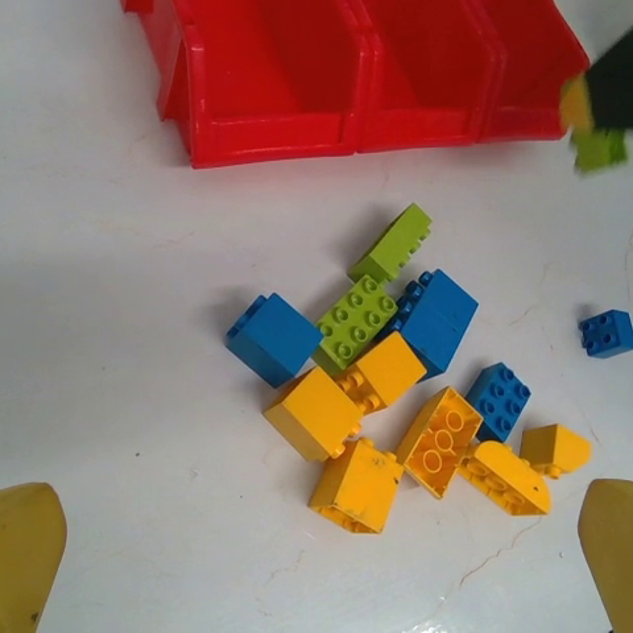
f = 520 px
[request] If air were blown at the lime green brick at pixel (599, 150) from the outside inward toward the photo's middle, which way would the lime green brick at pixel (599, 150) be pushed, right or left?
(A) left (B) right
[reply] A
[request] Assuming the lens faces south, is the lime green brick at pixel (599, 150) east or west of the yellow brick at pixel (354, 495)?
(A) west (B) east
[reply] A
